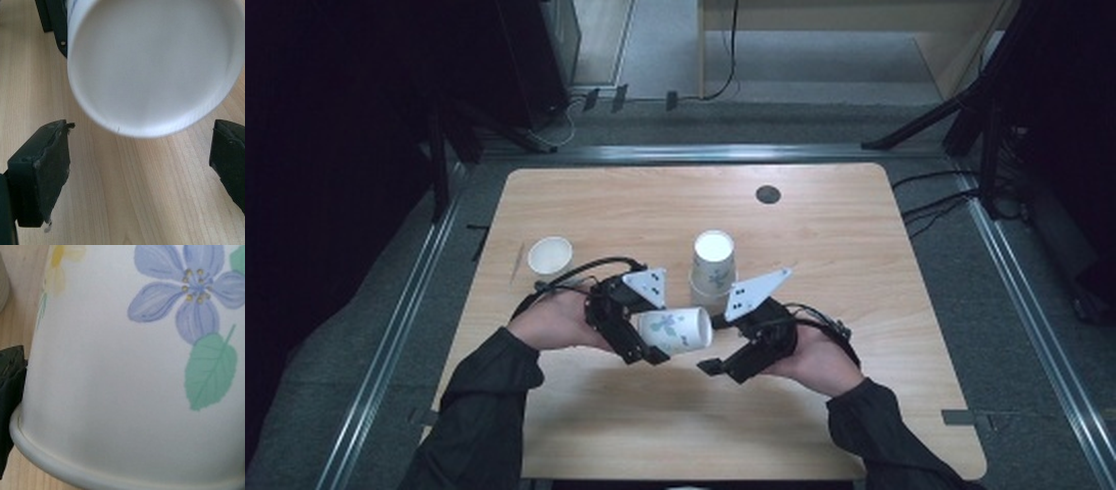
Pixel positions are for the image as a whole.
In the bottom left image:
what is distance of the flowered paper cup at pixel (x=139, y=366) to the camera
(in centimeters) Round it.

About 6 cm from the camera.

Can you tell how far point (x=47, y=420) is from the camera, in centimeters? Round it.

Somewhere near 7 cm.

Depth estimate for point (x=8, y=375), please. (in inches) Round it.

The depth is 3 in.

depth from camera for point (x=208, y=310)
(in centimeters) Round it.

6 cm, roughly.

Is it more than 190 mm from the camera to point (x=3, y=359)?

No.

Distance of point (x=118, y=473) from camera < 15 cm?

Yes.

